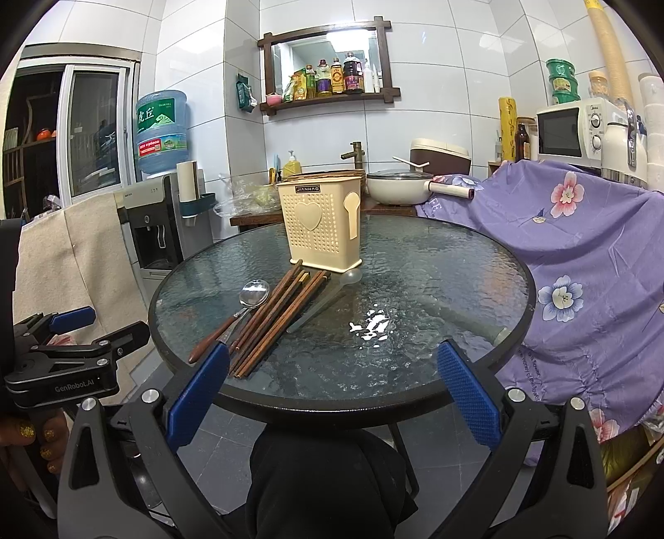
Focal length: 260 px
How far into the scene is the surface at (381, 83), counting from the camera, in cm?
Around 108.9 cm
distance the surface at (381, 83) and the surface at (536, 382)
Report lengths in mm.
Around 1484 mm
